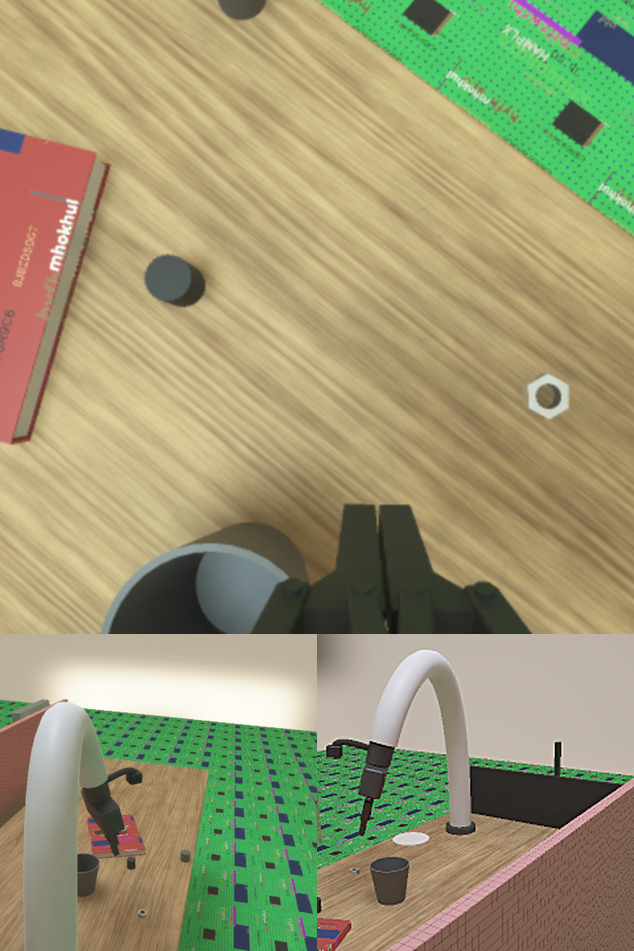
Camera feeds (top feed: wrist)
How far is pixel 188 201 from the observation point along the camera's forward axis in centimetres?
31.0

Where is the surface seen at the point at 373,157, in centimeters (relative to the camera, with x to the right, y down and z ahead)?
(3.1, -8.3, 30.5)

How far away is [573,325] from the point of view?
29.0 centimetres

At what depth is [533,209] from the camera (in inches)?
11.68

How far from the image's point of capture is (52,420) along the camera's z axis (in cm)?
30.4

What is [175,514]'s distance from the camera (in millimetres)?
295

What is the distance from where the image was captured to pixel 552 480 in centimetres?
28.3

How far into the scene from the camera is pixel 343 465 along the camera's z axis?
0.29 m

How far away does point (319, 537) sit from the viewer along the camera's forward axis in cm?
28.9

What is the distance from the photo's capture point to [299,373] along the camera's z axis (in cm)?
29.7
